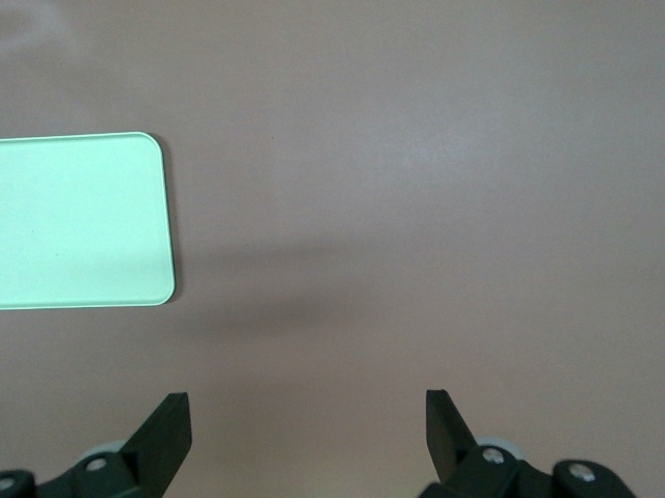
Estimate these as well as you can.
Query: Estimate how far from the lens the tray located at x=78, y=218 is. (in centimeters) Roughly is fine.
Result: 62
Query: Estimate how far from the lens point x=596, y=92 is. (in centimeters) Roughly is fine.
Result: 56
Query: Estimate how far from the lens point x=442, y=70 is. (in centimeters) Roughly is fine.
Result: 56
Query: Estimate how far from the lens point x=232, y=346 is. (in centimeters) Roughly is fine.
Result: 64
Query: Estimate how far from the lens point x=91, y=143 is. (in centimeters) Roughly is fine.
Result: 60
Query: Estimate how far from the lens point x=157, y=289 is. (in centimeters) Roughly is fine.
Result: 63
